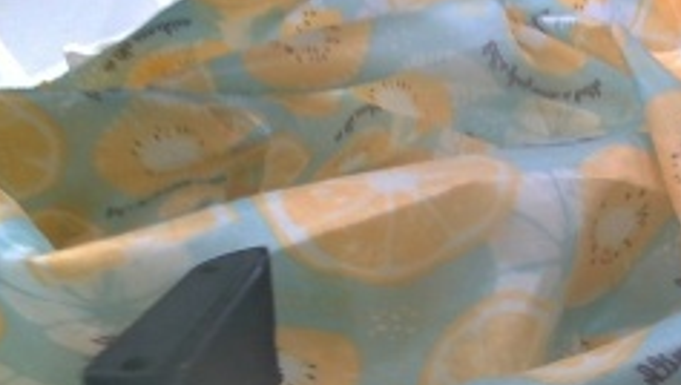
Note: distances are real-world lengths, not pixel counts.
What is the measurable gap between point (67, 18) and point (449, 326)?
0.58 meters

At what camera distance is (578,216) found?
0.459ft

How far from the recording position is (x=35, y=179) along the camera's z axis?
248mm

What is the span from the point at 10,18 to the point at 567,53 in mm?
526

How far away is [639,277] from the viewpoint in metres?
0.16

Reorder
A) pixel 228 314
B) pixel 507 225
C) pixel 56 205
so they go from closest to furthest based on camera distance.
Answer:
pixel 228 314, pixel 507 225, pixel 56 205

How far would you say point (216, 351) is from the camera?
76 millimetres

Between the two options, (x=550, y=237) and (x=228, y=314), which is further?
(x=550, y=237)

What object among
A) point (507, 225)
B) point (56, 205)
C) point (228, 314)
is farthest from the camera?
point (56, 205)

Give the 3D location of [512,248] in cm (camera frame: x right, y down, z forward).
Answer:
(3.9, 1.3, 13.8)

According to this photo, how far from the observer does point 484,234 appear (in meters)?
0.14

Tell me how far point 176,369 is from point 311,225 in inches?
2.79

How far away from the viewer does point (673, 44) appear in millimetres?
185

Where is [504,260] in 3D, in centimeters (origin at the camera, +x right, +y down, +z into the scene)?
(3.8, 1.5, 13.9)

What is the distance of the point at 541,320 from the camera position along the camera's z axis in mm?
138

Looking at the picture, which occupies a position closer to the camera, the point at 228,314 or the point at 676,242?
the point at 228,314

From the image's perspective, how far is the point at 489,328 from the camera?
0.458 ft

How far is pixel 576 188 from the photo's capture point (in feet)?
0.46

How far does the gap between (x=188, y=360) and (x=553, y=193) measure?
0.318 ft

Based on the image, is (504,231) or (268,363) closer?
(268,363)

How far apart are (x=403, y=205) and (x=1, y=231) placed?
0.288ft

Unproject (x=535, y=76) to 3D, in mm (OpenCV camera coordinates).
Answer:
(77, -46, 240)

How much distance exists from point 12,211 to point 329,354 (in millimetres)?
81
